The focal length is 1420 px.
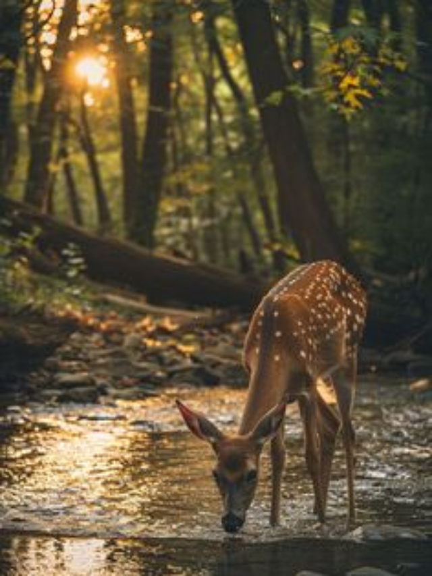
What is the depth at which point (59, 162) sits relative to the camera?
30.0m

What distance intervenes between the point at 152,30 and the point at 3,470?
8.79 m

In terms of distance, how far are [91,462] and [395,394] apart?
17.8 ft

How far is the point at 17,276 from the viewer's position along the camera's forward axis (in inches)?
785

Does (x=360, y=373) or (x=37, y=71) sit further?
(x=37, y=71)

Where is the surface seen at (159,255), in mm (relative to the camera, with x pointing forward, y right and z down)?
(20719, -820, -471)

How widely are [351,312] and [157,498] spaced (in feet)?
6.82

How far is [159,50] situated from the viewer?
90.4 feet

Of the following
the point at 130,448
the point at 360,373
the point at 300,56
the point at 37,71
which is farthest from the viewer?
the point at 37,71

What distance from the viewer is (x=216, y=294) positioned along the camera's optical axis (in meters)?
20.1

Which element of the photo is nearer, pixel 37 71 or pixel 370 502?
pixel 370 502

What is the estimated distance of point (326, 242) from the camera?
18.5 m

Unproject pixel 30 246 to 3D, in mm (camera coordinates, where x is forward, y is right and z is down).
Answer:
(19234, -2512, -556)

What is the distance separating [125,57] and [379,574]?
2017 centimetres

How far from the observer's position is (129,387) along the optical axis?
54.1 feet

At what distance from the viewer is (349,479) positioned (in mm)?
9414

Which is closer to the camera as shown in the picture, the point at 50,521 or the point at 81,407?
the point at 50,521

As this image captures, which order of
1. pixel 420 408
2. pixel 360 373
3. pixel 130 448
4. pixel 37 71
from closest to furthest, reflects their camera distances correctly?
pixel 130 448 < pixel 420 408 < pixel 360 373 < pixel 37 71

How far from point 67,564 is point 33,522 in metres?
1.24

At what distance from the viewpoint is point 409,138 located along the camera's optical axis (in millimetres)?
21797

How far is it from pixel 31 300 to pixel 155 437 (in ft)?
23.1

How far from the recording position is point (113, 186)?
4738 cm

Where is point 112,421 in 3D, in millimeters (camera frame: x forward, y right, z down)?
(13852, -1008, 1300)
